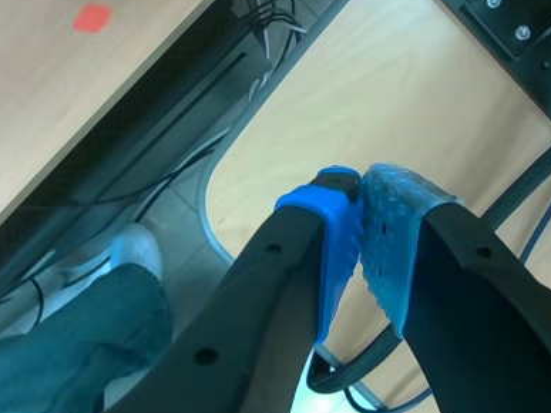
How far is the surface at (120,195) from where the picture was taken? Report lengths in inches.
Roughly 28 in.
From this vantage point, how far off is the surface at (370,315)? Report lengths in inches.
It's about 17 in away.
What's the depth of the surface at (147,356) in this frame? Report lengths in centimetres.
It's 111 cm away.
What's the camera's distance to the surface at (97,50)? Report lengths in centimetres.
That's 42 cm.
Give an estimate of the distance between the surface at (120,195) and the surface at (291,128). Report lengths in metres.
0.37 m
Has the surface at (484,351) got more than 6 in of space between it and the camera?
No
